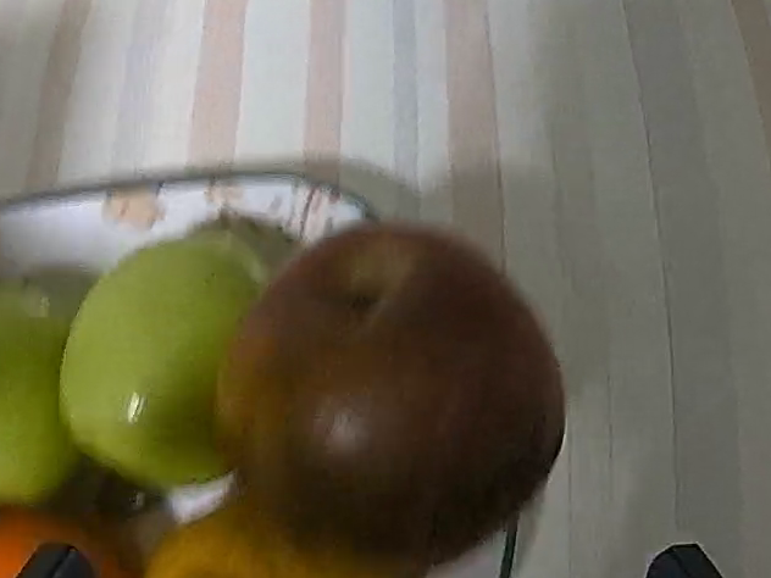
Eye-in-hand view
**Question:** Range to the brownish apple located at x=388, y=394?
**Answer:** 118 millimetres

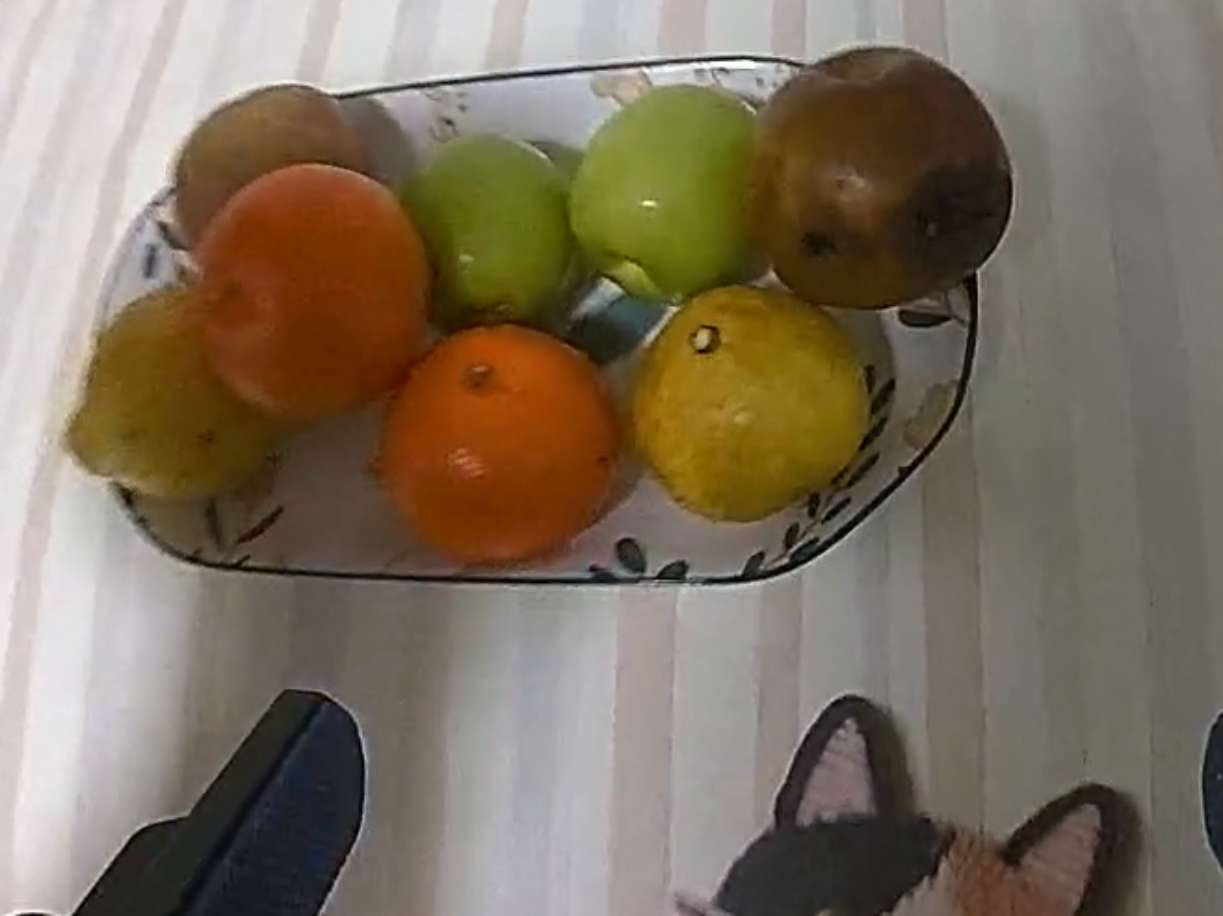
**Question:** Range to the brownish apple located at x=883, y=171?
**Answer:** 253 millimetres

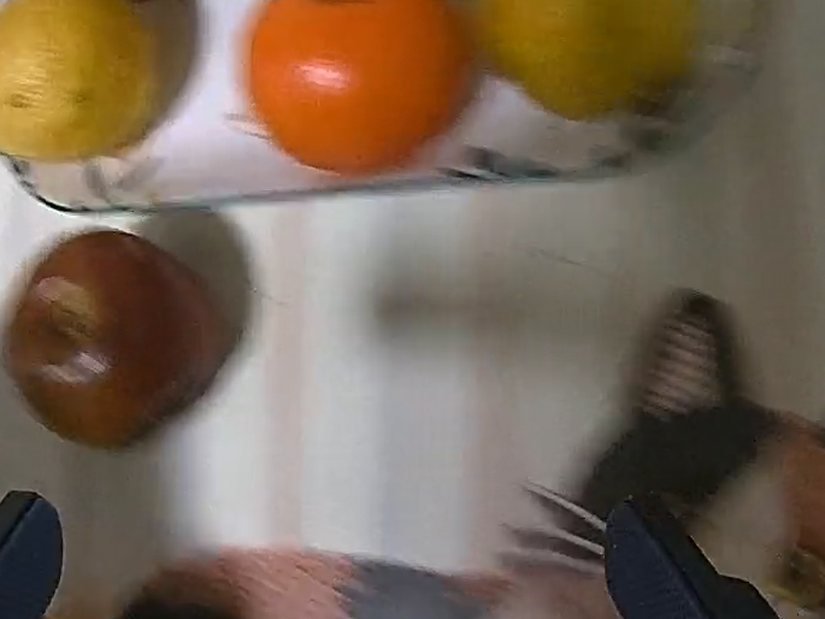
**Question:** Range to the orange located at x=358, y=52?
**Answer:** 175 millimetres

